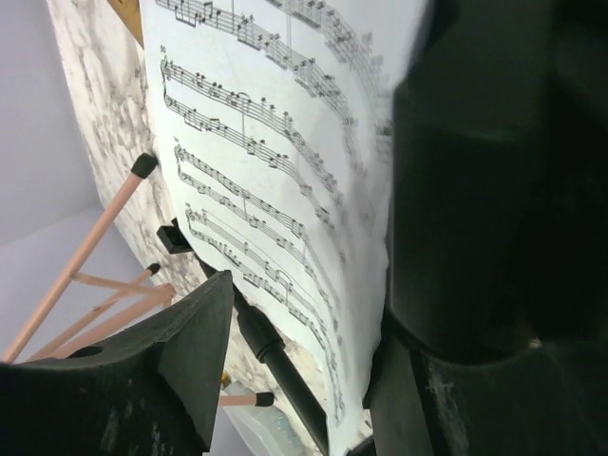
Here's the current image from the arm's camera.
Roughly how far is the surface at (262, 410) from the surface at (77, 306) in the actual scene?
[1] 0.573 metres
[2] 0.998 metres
[1] 0.573 metres
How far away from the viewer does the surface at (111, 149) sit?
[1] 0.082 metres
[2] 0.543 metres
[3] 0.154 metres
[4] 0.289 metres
[2] 0.543 metres
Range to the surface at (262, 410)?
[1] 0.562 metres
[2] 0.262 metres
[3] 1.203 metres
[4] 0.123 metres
[1] 0.562 metres
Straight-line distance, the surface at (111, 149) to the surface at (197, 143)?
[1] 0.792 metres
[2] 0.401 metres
[2] 0.401 metres
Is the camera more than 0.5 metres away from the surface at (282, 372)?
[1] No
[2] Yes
[1] No
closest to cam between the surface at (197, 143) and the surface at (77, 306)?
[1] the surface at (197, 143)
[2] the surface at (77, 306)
[1] the surface at (197, 143)
